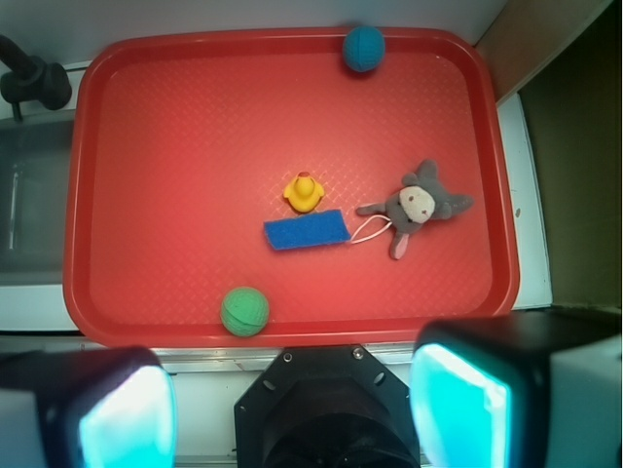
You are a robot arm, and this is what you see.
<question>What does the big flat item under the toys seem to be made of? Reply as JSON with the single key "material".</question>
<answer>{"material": "plastic"}</answer>
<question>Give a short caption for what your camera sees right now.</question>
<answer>Small toys on a red tray</answer>
<question>For this image, determine the depth of the gray animal near <416, 207>.</question>
<answer>Roughly 26.7 cm</answer>
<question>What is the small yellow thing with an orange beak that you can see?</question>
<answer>It is a toy duck.</answer>
<question>In this picture, how far from the camera is the yellow duck near <303, 193>?</question>
<answer>Roughly 28.6 cm</answer>
